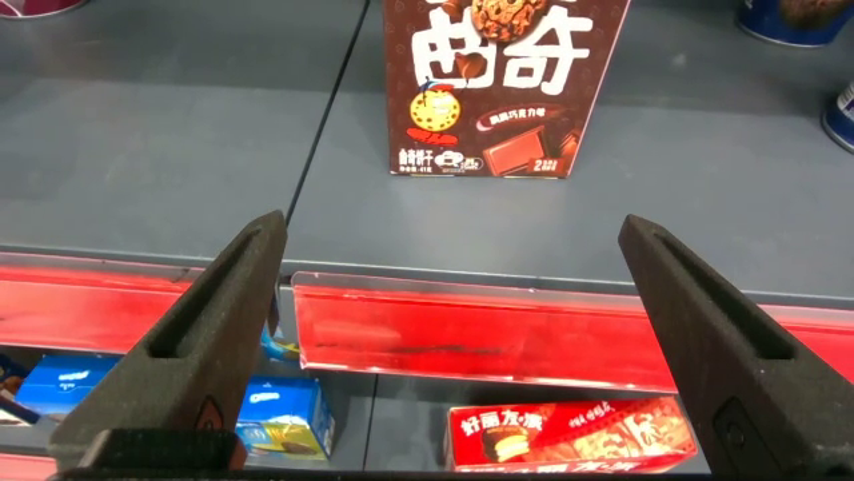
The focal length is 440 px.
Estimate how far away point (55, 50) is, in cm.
29.5
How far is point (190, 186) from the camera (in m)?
0.22
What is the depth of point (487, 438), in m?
0.42
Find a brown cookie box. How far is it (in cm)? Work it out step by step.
Pixel: (497, 62)
Edge pixels: (387, 88), (598, 88)
Size in pixels = 598 - 387 = 211 px
Actual size: about 8.7 cm
Depth = focal length * actual size / size in pixels = 440 * 8.7 / 211 = 18.1 cm
